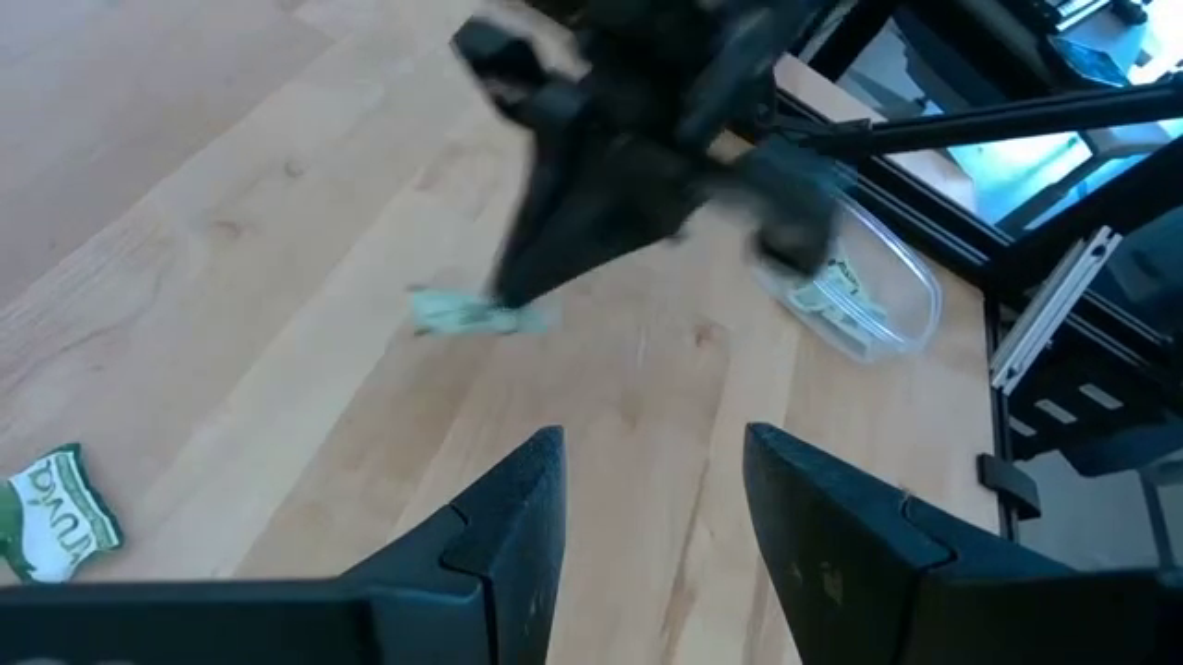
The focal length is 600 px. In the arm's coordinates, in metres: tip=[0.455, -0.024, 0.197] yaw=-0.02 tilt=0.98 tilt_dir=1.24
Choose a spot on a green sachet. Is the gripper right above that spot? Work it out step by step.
Green sachet: at (60, 525)
Going straight down, the gripper lands at: (435, 597)
Gap right in the picture ≈ -0.139 m
Gap up in the picture ≈ 0.014 m
Picture right, in the arm's axes = (cos(yaw), sin(yaw)) = (cos(-0.02), sin(-0.02)) = (1.000, -0.020)
Picture up, in the arm's axes = (-sin(yaw), cos(yaw)) = (0.020, 1.000)
Move = gap right × picture right + gap up × picture up = -0.139 × (1.000, -0.020) + 0.014 × (0.020, 1.000) = (-0.139, 0.017) m
New position = tip + move = (0.455, -0.024) + (-0.139, 0.017) = (0.316, -0.007) m
Length of the move = √((-0.139)² + 0.017²) = 0.140 m
Lined up (within 0.02 m)? 0.140 ≥ 0.02, so no
